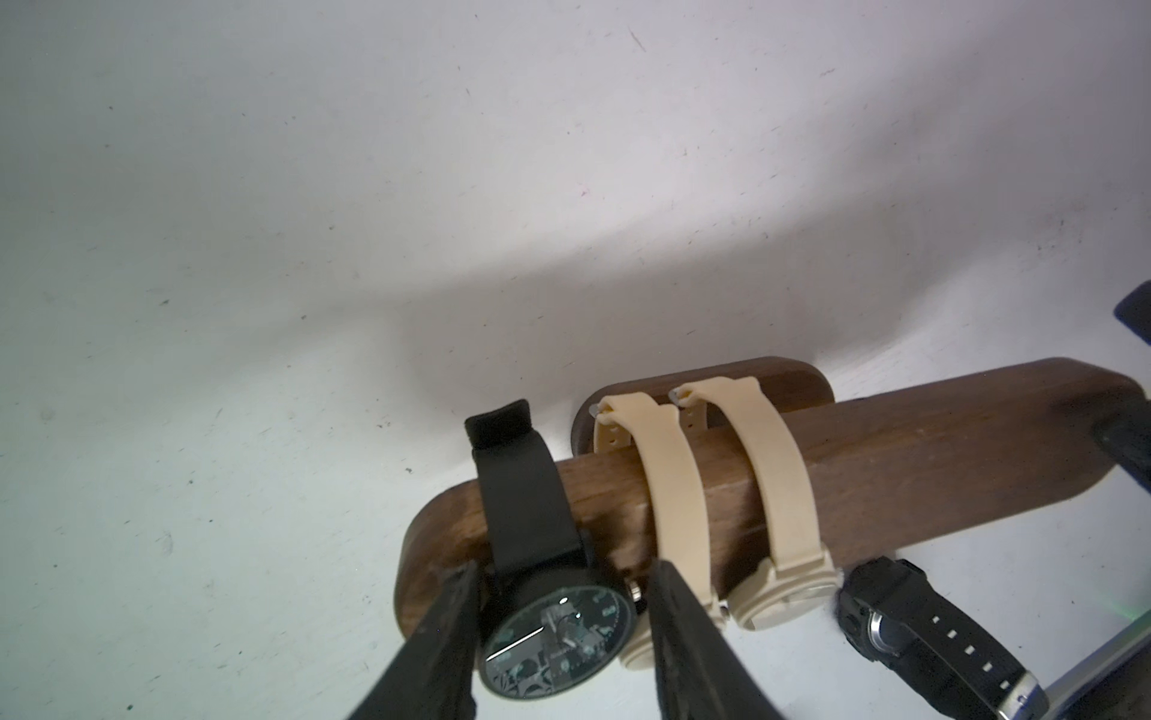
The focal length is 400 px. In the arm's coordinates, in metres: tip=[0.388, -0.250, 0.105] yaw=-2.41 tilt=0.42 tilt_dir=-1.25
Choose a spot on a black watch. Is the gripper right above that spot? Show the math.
Black watch: pixel (554, 636)
Spot straight below the gripper: (569, 583)
Offset right in the image ~ -0.004 m
Offset up in the image ~ -0.012 m
Image right, in the arm's axes = (cos(yaw), sin(yaw)) = (cos(-2.41), sin(-2.41)) = (-0.744, -0.668)
Image up, in the arm's axes = (-sin(yaw), cos(yaw)) = (0.668, -0.744)
Move = offset right * image right + offset up * image up = -0.004 * (-0.744, -0.668) + (-0.012) * (0.668, -0.744) = (-0.005, 0.012) m
New position = tip + move = (0.388, -0.250) + (-0.005, 0.012) = (0.383, -0.238) m
Length of the move = sqrt((-0.005)**2 + 0.012**2) = 0.013 m
Lined up (within 0.02 m)? 0.013 < 0.02, so yes
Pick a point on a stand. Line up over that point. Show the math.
Stand: pixel (871, 474)
Spot straight below the gripper: (569, 583)
Offset right in the image ~ 0.093 m
Offset up in the image ~ 0.014 m
Image right, in the arm's axes = (cos(yaw), sin(yaw)) = (cos(-2.41), sin(-2.41)) = (-0.744, -0.668)
Image up, in the arm's axes = (-sin(yaw), cos(yaw)) = (0.668, -0.744)
Move = offset right * image right + offset up * image up = 0.093 * (-0.744, -0.668) + 0.014 * (0.668, -0.744) = (-0.060, -0.073) m
New position = tip + move = (0.388, -0.250) + (-0.060, -0.073) = (0.328, -0.323) m
Length of the move = sqrt((-0.060)**2 + (-0.073)**2) = 0.094 m
Lined up already (within 0.02 m)? 0.094 >= 0.02, so no
